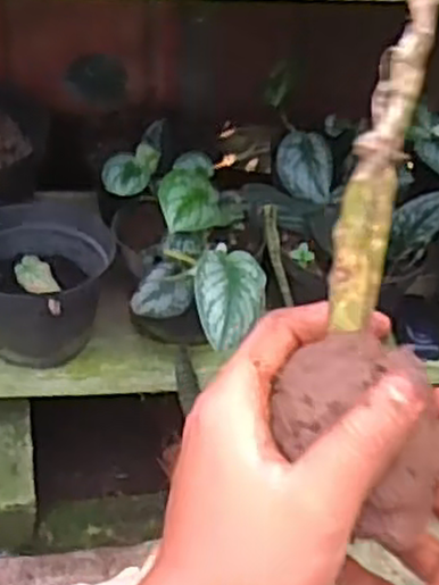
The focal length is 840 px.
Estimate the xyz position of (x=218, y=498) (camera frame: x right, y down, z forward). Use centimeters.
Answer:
(0.0, 7.5, 30.2)

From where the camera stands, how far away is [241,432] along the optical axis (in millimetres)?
305

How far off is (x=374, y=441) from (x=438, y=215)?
2.196ft

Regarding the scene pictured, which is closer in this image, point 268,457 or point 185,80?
point 268,457

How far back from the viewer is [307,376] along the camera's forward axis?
309 millimetres

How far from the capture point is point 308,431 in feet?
0.98

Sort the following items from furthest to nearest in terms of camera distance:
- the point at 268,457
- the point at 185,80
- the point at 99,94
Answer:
the point at 185,80
the point at 99,94
the point at 268,457

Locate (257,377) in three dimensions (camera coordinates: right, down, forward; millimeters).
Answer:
(15, 33, 321)

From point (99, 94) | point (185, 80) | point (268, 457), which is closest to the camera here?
point (268, 457)

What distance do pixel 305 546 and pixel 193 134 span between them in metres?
0.98

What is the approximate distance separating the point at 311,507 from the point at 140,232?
682 mm

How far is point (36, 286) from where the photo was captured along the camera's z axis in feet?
2.76

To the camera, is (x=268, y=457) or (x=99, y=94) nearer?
(x=268, y=457)

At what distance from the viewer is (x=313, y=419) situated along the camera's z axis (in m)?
0.30

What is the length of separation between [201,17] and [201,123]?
0.14 metres

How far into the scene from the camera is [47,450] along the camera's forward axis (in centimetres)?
99.0

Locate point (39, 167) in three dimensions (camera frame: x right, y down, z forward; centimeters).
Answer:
(-23.8, -16.3, 112.1)

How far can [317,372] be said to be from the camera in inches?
12.08

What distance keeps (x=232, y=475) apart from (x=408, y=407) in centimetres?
6.7

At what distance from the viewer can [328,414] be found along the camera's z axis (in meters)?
0.30

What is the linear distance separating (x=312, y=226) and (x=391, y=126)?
672 millimetres

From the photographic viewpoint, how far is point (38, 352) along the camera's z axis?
37.52 inches
